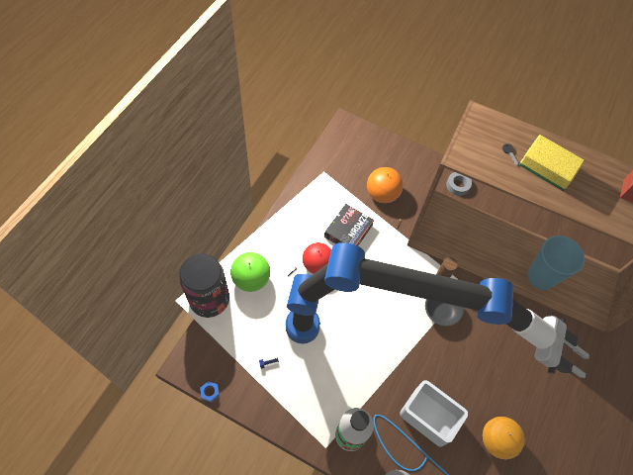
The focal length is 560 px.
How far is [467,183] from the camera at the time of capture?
1.31 metres

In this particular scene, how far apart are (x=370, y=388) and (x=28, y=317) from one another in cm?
138.3

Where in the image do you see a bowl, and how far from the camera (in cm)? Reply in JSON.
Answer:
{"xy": [443, 313], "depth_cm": 117.0}

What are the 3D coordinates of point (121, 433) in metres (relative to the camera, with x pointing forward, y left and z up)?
(1.785, 0.614, -0.617)

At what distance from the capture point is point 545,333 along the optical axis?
36.00 inches

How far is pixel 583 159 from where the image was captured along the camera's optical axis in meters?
0.94

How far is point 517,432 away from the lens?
3.294ft

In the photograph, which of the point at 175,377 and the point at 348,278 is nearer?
the point at 348,278

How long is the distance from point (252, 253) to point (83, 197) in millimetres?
364

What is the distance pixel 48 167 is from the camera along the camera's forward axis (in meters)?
2.23

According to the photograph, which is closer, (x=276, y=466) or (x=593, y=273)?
(x=593, y=273)

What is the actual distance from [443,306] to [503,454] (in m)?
0.31

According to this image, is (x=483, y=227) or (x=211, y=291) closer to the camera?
(x=211, y=291)

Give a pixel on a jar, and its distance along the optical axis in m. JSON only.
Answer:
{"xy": [204, 285], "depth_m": 1.032}

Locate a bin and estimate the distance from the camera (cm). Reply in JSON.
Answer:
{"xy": [433, 414], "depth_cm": 107.5}

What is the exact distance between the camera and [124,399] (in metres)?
1.83

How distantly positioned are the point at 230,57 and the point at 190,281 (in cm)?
68.8

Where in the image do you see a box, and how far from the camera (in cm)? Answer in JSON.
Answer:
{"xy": [348, 227], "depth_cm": 122.9}

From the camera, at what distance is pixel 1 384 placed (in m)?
1.84

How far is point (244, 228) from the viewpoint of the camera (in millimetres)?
2144

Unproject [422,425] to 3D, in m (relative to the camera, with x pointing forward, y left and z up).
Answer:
(1.017, -0.193, -0.340)
